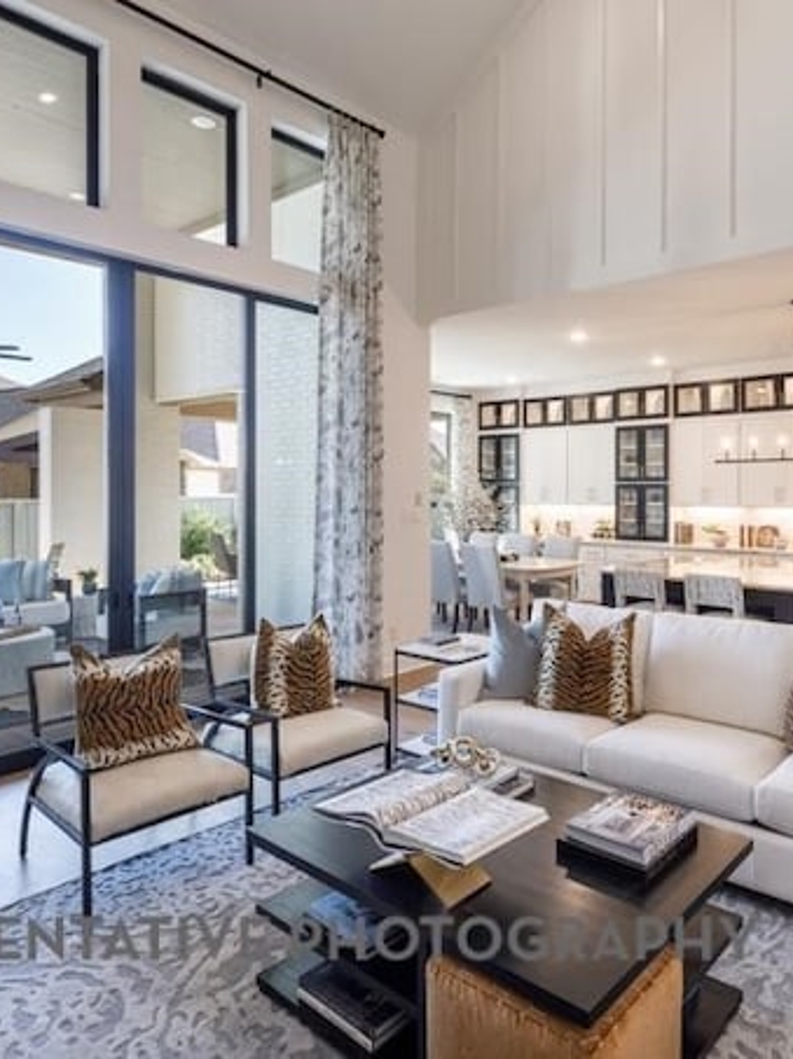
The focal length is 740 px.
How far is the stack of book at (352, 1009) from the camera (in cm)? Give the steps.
Edge pixels: (306, 972), (393, 1039)
Real size ≈ 30.0 cm
Size in pixels = √((393 - 306)² + (1039 - 972)²) = 110 px
Distance = focal length × real size / size in pixels = 740 × 30.0 / 110 = 201.8 cm
